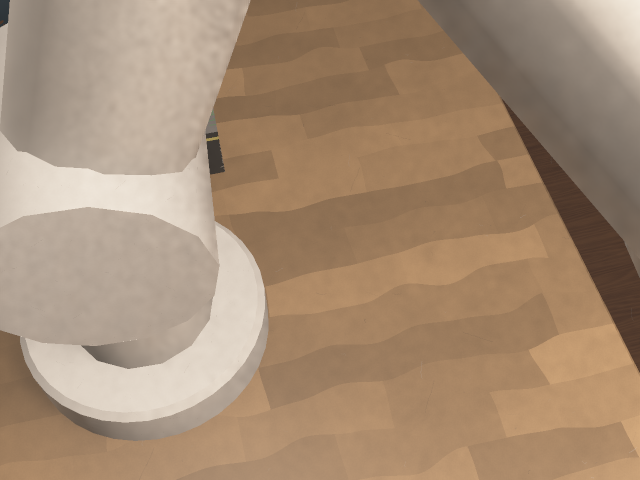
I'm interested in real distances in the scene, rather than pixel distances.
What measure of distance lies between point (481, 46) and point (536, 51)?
0.02 m

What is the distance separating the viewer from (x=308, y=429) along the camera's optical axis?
1.568 feet

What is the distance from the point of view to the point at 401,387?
1.611 feet

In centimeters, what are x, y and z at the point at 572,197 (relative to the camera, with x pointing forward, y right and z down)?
(165.7, 49.6, -8.3)

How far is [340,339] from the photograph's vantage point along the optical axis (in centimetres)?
50.9

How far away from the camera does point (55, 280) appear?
351 millimetres

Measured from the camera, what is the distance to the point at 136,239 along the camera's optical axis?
0.34 meters

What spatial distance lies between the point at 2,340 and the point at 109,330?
0.16m

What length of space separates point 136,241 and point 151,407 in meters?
0.14

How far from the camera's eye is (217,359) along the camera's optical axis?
1.526 feet

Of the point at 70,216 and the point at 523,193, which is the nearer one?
the point at 70,216

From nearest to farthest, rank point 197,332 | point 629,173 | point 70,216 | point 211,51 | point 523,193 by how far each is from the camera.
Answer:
1. point 629,173
2. point 211,51
3. point 70,216
4. point 197,332
5. point 523,193

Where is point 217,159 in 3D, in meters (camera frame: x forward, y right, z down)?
(0.571, -0.069, -0.054)

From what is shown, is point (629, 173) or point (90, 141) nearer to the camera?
point (629, 173)

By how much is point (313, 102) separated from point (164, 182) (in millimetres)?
294

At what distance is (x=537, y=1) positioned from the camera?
0.17 meters

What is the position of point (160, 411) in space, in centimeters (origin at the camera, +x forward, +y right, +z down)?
(45.1, -8.5, 9.2)

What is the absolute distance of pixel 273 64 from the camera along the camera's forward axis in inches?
25.27

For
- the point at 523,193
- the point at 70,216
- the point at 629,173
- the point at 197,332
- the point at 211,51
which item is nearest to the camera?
the point at 629,173

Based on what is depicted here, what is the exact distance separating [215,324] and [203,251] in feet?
0.44

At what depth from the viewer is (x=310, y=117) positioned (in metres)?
0.61

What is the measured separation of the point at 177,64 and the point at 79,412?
0.24 meters

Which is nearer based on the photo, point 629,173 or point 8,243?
point 629,173
